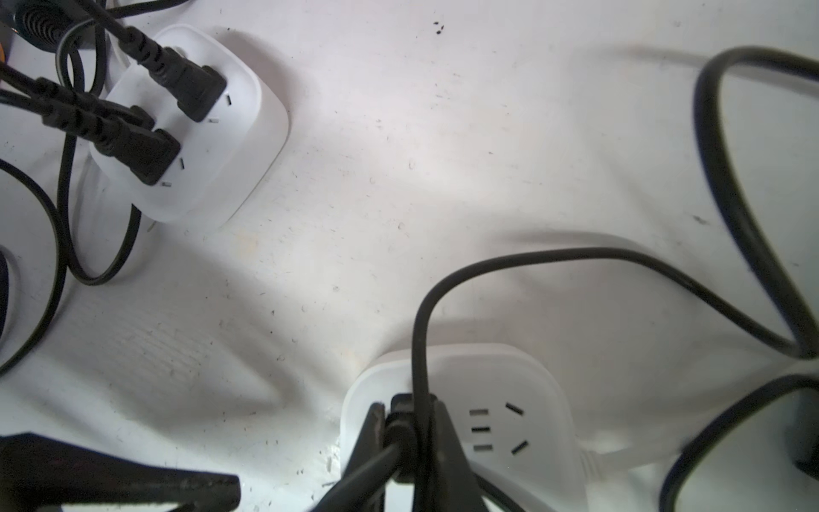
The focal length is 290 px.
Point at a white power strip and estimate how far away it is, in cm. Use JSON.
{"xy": [231, 146], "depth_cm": 15.3}
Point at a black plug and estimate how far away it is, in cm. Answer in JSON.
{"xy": [194, 82], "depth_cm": 14.7}
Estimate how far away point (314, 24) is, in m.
0.19
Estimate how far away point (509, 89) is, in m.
0.16
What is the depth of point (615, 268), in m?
0.14
